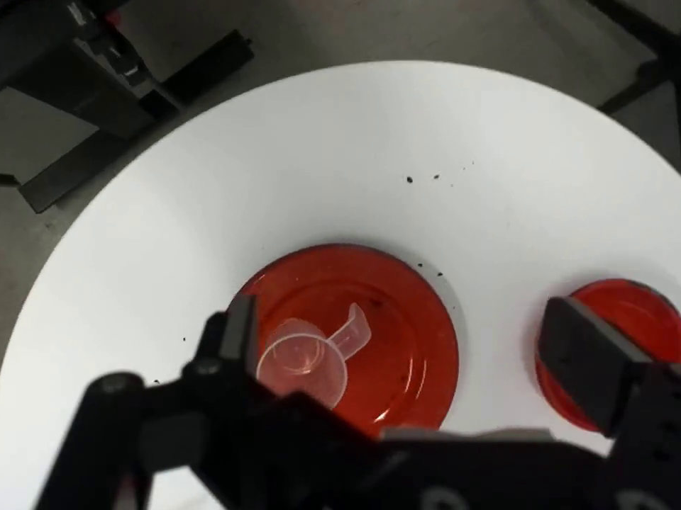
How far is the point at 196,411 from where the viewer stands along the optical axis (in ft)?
0.342

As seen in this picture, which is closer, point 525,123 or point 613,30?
point 525,123

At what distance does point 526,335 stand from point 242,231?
0.335 m

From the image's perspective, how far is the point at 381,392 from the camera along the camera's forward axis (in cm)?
57.8

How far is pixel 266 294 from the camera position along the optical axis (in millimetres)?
536

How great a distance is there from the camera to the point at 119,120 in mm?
977

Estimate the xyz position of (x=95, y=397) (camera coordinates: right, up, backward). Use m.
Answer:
(-0.049, -0.028, -0.101)

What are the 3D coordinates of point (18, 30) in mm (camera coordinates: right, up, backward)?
(-256, 179, -397)

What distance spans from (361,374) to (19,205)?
1.059 m

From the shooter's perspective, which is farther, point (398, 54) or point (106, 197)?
point (398, 54)

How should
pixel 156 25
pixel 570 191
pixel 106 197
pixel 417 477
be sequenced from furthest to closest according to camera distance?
pixel 156 25, pixel 570 191, pixel 106 197, pixel 417 477

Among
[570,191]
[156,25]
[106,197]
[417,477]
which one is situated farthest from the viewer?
[156,25]

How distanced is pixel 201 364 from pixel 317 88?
0.470 m

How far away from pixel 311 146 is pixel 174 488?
396 millimetres

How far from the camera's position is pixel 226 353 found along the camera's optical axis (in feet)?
0.399

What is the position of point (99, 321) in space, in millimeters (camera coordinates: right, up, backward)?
(-257, -72, -538)

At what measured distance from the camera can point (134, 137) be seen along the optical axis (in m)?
1.156

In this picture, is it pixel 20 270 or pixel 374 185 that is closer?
pixel 374 185

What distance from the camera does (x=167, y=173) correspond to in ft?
1.746

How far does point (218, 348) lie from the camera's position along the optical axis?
124 mm

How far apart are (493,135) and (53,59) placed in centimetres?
52.0

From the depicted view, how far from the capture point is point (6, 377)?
1.741ft

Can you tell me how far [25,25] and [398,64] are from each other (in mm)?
346
